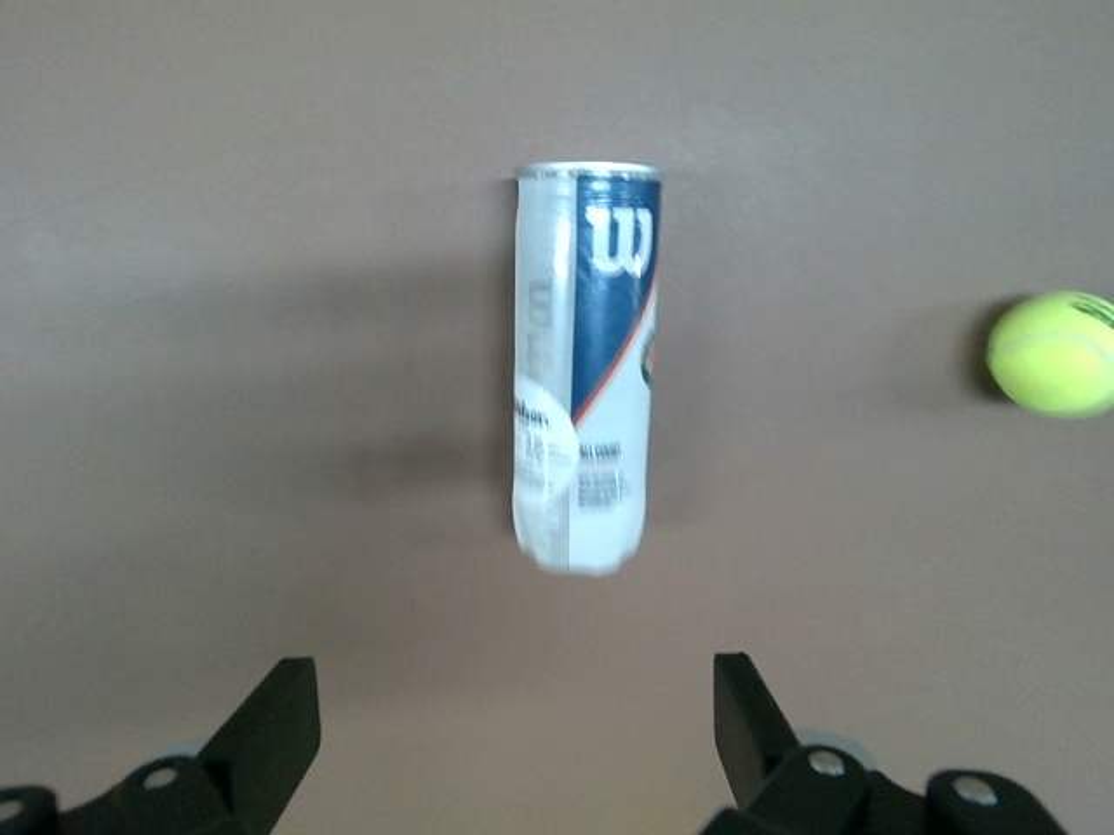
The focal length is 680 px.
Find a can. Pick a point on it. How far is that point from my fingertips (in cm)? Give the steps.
Where the fingertips would meet: pixel (516, 665), depth ≈ 16.4 cm
Can: pixel (585, 230), depth ≈ 31.1 cm
Forward = object depth − fingertip depth = 31.1 − 16.4 = 14.7 cm
Right of the fingertips ≈ 2.2 cm
Down from the fingertips ≈ -14.7 cm
Distance = √(forward² + right² + down²) = √(14.7² + 2.2² + (-14.7)²) = 20.9 cm
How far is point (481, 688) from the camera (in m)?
0.460
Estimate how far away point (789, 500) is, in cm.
42.5
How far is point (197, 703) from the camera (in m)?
0.461
